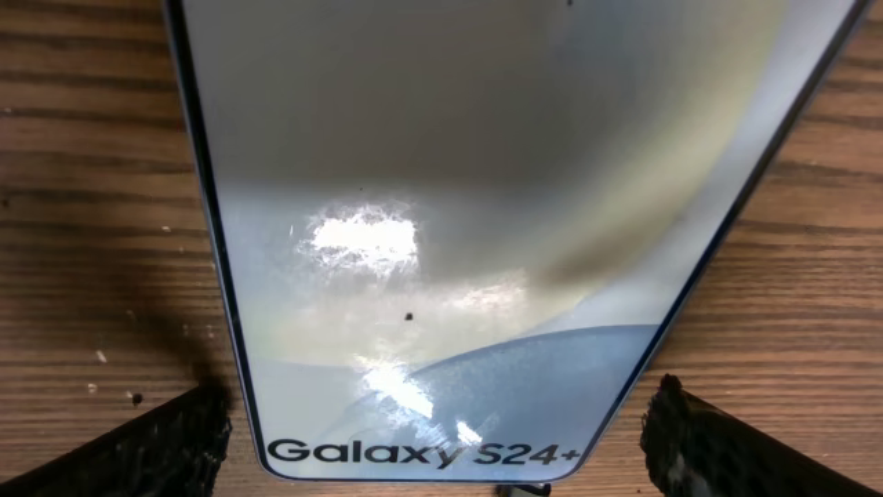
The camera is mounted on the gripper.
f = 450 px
What left-right shift would put the TCP in line with the phone in m? Just the number. Use signs: + is right.
Answer: 0.007
What's the image-vertical offset of the phone from the gripper's line in the wrist camera in m? Just the number. Positive means down.
Answer: -0.056
